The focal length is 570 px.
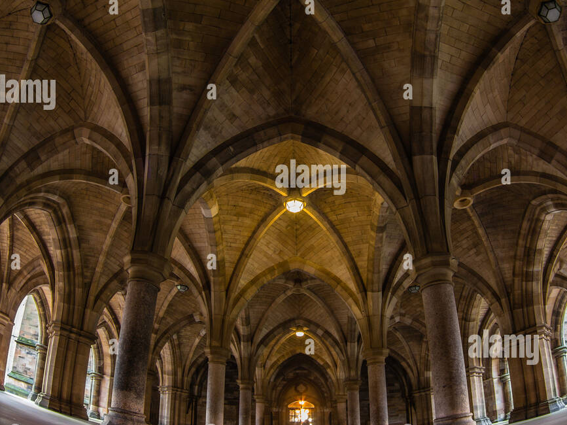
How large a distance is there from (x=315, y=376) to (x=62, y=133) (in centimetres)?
2881

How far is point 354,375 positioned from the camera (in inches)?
1085

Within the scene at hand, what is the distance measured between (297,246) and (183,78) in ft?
33.2

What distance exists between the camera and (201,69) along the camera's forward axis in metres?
13.6

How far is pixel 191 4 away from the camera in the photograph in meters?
13.0

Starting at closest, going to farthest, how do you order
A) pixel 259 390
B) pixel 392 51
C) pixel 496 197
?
pixel 392 51 < pixel 496 197 < pixel 259 390

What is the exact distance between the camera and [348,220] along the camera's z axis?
19.9 meters

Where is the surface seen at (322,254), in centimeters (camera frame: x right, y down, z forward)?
(149, 159, 2158)

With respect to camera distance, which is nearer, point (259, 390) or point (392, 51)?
point (392, 51)

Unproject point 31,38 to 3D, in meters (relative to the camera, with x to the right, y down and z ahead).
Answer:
(-5.96, -4.11, 13.83)

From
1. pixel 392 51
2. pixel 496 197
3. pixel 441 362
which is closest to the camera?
pixel 441 362

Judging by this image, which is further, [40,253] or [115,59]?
[40,253]

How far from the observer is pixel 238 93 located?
47.4 feet

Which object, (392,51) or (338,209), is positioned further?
(338,209)

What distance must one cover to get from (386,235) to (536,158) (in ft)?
20.1

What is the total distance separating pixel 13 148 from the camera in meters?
14.9

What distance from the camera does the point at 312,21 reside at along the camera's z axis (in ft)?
45.8

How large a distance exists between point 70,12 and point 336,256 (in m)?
12.2

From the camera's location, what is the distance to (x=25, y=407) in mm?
13123

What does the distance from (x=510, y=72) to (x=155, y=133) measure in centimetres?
891

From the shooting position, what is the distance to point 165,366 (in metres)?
32.5

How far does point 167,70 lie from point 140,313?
17.8ft

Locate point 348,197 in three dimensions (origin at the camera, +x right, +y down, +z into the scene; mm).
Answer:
(2225, -528, 19522)
